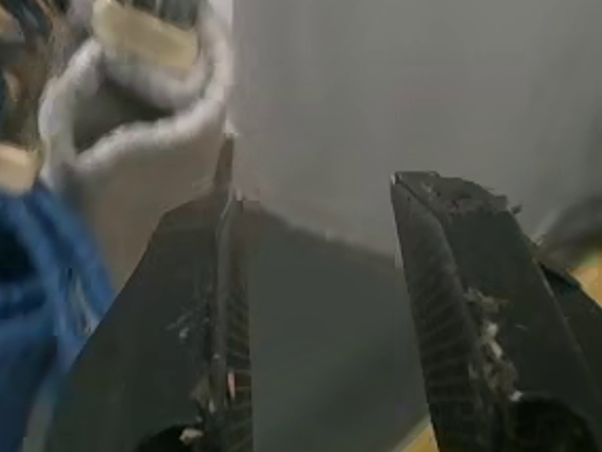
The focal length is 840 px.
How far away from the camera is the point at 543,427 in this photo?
2.64 inches

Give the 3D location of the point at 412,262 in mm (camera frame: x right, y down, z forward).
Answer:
(13, 4, 94)

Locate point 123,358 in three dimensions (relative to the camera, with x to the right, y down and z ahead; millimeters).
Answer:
(-15, 11, 72)

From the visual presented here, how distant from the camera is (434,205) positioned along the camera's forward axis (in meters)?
0.088

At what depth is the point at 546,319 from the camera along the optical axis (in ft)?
0.241

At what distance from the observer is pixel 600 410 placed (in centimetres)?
6.6

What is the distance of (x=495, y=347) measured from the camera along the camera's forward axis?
0.231 ft

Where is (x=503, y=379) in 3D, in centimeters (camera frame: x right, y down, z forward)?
(1.6, 1.2, 6.8)

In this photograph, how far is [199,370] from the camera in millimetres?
70

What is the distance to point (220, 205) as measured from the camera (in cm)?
9.3

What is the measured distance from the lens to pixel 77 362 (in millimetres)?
72

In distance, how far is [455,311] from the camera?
0.076 m
